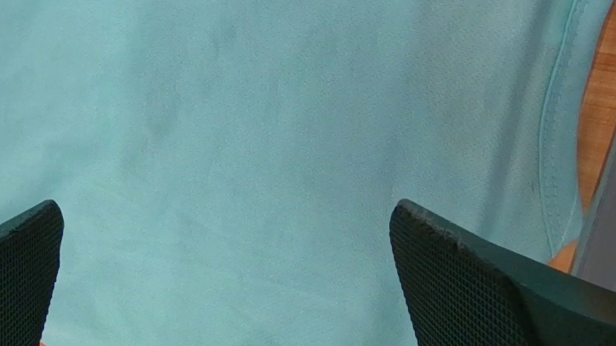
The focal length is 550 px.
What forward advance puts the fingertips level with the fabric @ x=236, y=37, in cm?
12.0 cm
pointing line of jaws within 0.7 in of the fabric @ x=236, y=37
No
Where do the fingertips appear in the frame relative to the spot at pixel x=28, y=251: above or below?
Above
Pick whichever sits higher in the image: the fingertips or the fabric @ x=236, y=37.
The fabric @ x=236, y=37
